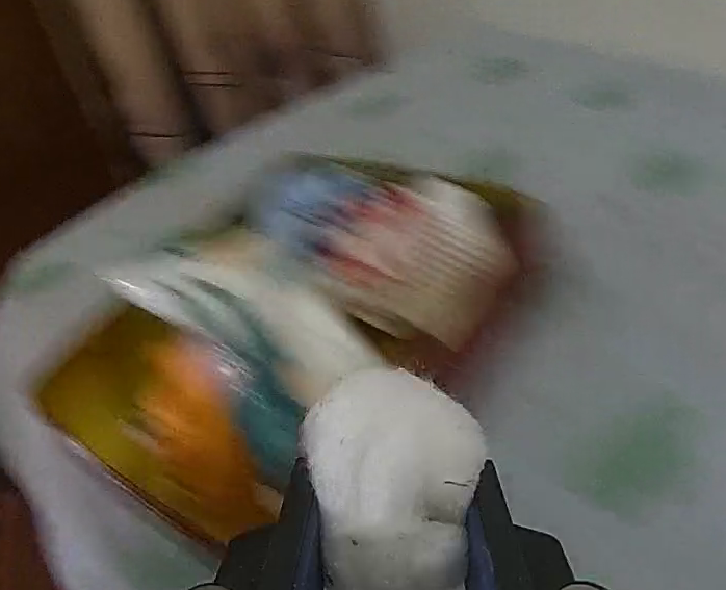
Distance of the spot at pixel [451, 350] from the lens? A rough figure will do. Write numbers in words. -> Twenty-eight centimetres
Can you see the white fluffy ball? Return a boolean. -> True
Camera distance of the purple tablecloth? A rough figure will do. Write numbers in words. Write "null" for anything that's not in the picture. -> null
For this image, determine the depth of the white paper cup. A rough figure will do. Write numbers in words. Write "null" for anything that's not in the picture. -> null
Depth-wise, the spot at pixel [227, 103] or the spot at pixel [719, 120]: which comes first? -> The spot at pixel [719, 120]
